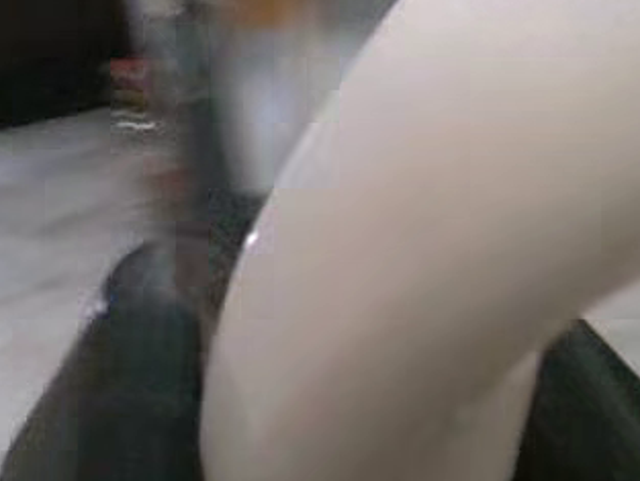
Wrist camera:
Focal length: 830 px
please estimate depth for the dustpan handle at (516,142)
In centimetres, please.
about 6.5 cm
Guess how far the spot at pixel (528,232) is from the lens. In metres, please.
about 0.065 m
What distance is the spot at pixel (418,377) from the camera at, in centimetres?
about 7.0 cm
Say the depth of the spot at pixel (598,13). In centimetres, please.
about 6.4 cm
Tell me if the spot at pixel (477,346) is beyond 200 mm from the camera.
no
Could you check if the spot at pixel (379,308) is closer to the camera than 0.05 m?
no
